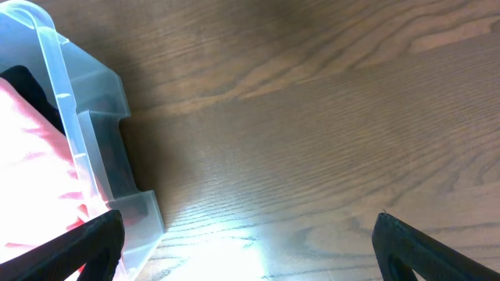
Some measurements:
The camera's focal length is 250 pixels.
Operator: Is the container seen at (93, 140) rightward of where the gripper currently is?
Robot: No.
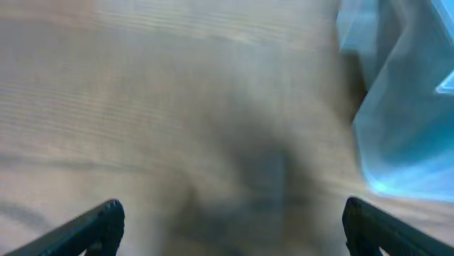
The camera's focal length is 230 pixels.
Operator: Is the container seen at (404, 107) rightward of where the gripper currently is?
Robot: Yes.
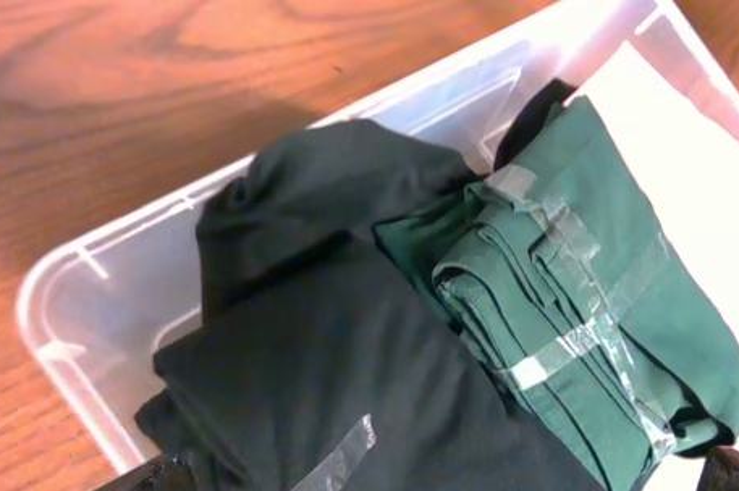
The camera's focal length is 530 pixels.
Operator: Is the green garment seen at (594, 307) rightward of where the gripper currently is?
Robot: Yes.
